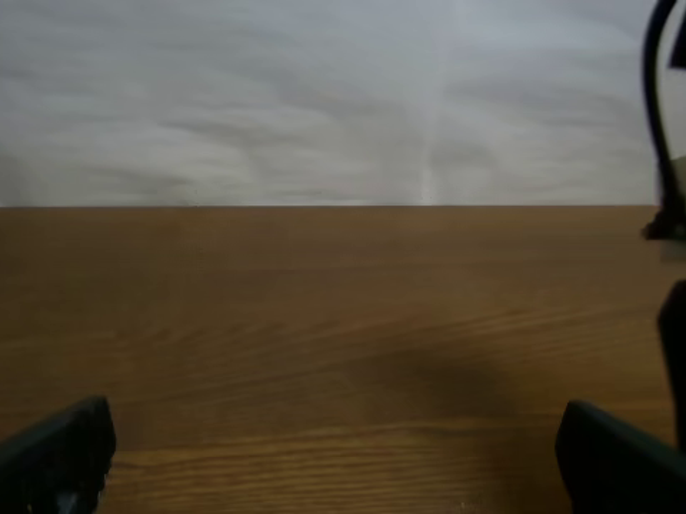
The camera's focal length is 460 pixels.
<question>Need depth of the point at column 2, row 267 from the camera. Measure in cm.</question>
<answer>Around 45.3 centimetres.</answer>
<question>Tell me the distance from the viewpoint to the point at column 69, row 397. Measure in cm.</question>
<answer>It's 31.8 centimetres away.</answer>
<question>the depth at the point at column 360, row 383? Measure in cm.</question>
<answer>That's 35.6 centimetres.</answer>
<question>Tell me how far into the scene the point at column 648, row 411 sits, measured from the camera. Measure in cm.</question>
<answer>About 35.5 centimetres from the camera.</answer>
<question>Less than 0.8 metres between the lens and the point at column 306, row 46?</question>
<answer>Yep.</answer>
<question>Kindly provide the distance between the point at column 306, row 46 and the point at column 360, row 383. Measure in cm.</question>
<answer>About 40.8 centimetres apart.</answer>
